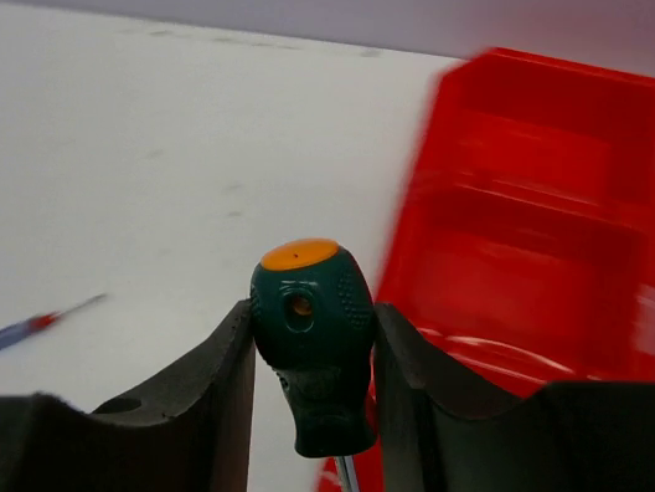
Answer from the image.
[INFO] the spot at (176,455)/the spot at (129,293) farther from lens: spot at (129,293)
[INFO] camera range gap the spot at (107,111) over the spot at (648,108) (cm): 12.7
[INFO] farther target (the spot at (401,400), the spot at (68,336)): spot at (68,336)
